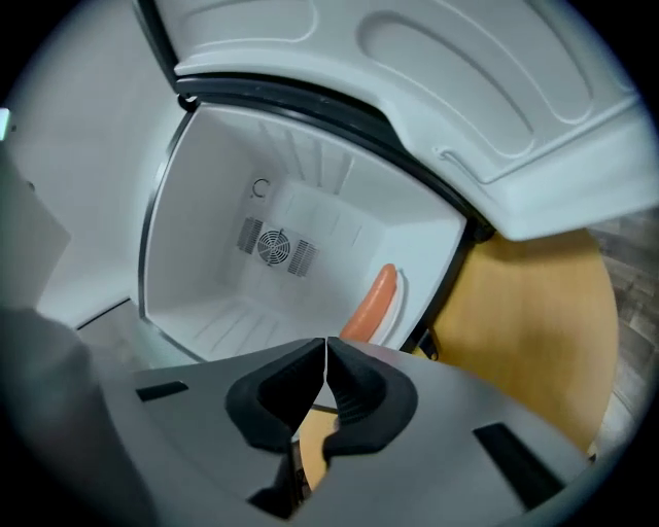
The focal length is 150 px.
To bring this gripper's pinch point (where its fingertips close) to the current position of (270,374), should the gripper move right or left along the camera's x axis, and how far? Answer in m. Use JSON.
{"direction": "left", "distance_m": 0.018}

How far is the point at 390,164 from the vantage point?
15.8 cm

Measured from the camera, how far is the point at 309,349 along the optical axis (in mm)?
86

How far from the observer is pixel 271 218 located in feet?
1.209

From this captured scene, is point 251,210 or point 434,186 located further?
point 251,210

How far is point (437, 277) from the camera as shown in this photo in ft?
0.618

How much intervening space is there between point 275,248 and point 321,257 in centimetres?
12.0

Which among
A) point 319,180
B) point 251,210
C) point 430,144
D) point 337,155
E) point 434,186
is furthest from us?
point 251,210

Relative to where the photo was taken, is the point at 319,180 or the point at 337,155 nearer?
the point at 337,155

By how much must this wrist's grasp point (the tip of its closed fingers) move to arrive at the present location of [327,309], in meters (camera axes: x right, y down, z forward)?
(0.007, 0.079, 0.308)

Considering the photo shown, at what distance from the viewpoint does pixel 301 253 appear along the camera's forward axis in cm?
38.8

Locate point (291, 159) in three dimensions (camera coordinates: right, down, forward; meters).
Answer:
(-0.062, -0.177, 0.237)

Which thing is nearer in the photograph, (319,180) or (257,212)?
(319,180)

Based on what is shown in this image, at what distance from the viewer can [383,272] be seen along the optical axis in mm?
254

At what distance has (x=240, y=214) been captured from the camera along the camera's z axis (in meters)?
0.363

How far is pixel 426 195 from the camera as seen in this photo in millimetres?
171

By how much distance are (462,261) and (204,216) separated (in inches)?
18.57

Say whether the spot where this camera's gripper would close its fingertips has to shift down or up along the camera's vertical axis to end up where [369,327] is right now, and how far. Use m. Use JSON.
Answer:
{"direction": "down", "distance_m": 0.062}

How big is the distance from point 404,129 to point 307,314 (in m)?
0.424

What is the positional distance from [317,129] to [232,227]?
12.97 inches

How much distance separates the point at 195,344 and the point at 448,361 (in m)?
0.396

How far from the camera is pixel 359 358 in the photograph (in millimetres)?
75

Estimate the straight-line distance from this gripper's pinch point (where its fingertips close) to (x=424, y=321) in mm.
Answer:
177

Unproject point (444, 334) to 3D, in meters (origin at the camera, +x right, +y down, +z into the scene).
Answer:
(0.170, 0.107, 0.184)

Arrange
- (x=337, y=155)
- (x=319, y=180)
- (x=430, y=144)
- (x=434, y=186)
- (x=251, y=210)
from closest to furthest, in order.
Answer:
(x=430, y=144) < (x=434, y=186) < (x=337, y=155) < (x=319, y=180) < (x=251, y=210)

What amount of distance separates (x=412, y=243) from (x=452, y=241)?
8.7 centimetres

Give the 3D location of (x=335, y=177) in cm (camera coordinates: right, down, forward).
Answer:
(1.3, -14.6, 25.1)
